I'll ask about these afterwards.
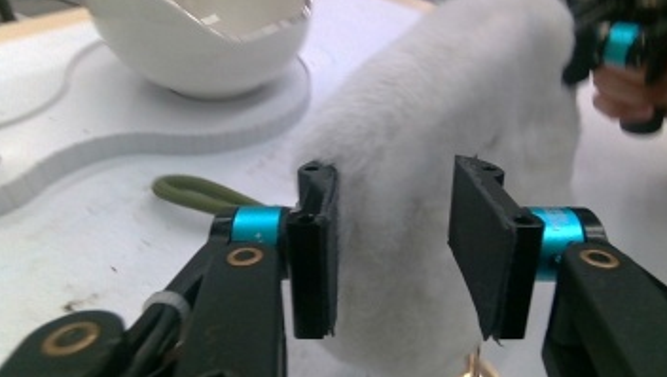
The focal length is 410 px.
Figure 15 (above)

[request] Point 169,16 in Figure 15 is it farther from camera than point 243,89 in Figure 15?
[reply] nope
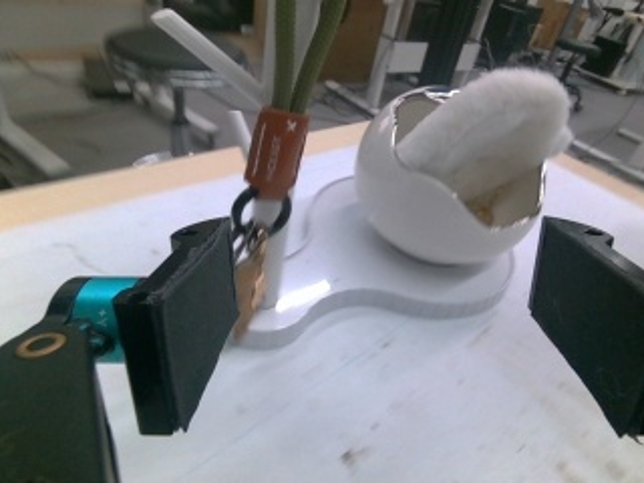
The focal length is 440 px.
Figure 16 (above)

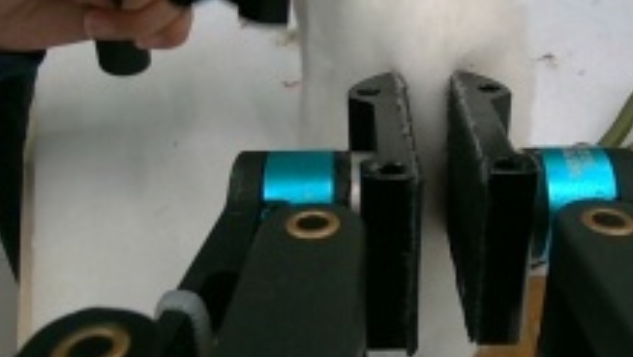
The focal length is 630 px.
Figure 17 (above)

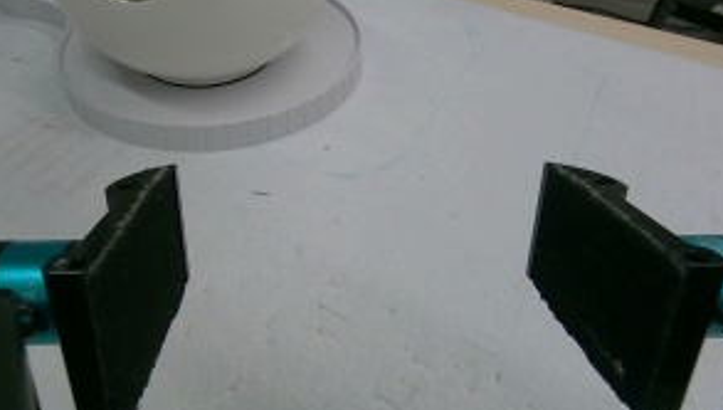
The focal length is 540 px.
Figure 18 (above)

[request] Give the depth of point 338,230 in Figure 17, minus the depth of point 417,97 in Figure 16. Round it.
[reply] -9 inches
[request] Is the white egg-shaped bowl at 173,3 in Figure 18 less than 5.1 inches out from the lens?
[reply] nope
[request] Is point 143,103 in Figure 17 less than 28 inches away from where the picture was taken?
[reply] yep
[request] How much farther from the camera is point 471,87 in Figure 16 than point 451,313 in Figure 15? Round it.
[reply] 4 inches
